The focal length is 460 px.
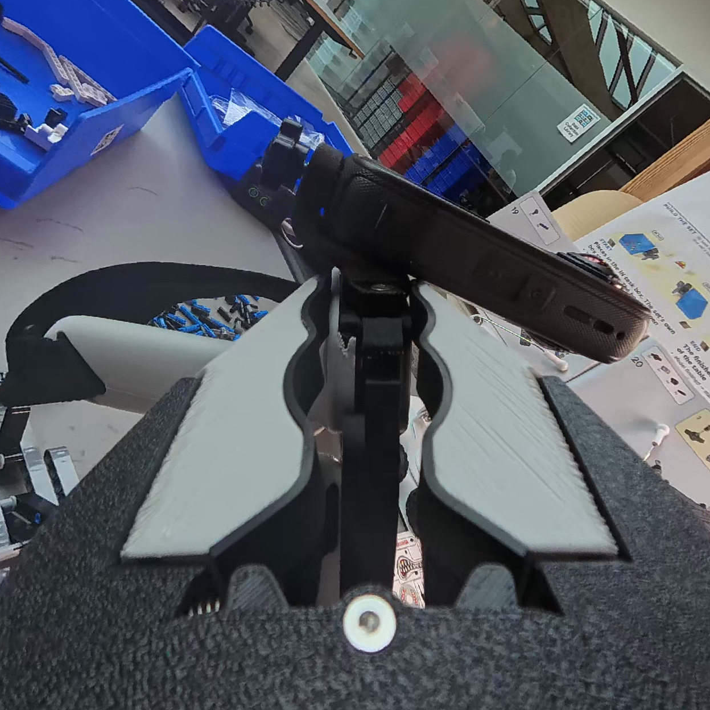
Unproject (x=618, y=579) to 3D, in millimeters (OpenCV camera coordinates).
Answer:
(35, 29, 60)

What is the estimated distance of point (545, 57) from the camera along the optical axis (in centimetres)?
397.6

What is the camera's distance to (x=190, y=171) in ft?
1.85

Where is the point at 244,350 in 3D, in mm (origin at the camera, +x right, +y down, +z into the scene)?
(-24, -1, 102)

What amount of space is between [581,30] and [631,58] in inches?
22.04

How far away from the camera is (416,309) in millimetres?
124

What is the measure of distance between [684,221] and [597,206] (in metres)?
0.08

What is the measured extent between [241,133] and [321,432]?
0.55 meters

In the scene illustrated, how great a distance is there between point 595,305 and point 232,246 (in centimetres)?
46.2

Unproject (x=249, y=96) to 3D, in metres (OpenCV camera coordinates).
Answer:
(-0.171, -0.427, 0.734)

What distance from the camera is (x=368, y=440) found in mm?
128

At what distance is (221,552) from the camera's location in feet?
0.21

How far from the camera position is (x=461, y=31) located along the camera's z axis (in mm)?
4480

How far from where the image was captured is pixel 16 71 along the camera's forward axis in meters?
0.42

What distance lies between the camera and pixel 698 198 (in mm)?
455

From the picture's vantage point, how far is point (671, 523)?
0.218 ft

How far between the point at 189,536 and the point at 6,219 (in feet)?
1.23

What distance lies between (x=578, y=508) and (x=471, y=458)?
0.056 feet
